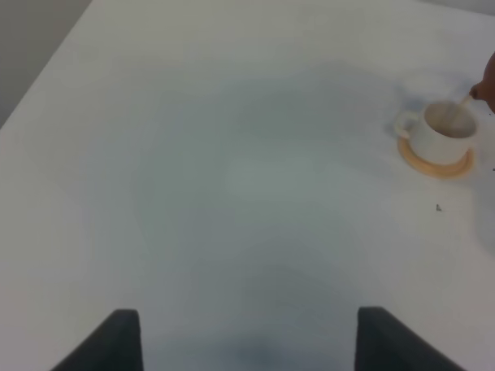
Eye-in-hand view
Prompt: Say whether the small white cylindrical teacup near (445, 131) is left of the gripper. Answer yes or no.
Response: No.

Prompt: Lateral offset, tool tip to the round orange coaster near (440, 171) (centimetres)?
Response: Estimate: 19.3 cm right.

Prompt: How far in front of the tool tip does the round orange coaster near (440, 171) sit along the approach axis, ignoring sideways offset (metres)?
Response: 0.347 m in the pointing direction.

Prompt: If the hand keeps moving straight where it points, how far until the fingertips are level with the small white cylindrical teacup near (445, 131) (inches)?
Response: 14.5 in.

